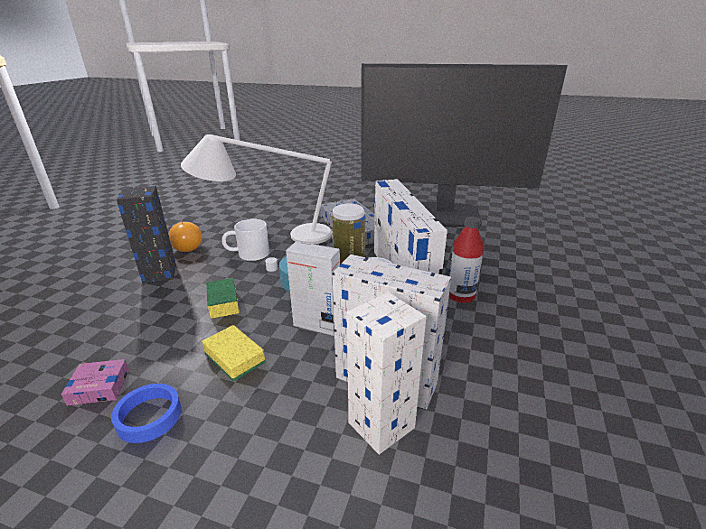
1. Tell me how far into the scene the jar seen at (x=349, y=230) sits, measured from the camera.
39.2 inches.
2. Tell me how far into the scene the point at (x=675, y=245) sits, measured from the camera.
45.0 inches.
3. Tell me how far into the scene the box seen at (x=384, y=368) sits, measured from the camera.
20.0 inches.
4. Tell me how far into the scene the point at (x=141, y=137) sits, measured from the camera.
90.4 inches.
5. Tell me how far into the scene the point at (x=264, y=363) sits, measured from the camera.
29.5 inches.
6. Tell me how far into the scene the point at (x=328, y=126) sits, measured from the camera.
99.2 inches.
